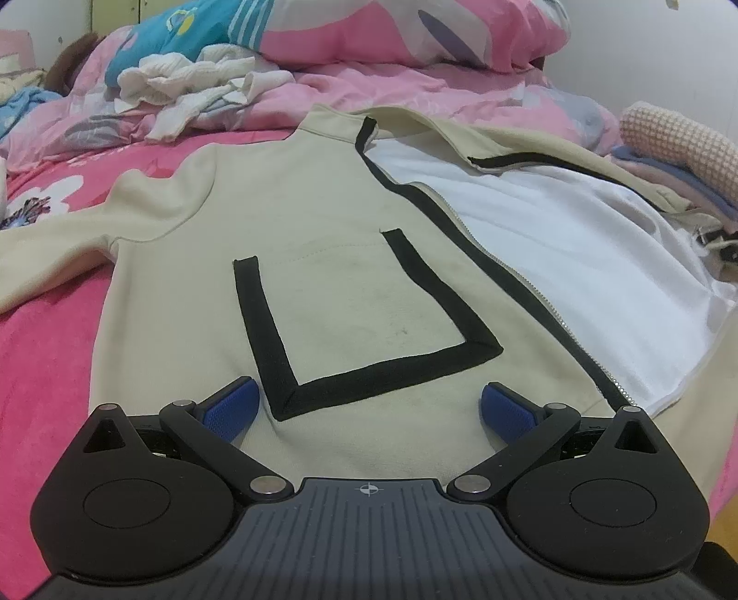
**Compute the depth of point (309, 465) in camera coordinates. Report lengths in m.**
0.114 metres

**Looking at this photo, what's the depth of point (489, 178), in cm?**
36.1 centimetres

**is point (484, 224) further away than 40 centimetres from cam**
no

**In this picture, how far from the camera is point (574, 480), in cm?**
5.7 centimetres

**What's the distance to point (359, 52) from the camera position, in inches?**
21.5 inches

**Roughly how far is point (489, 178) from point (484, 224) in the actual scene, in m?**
0.128 metres

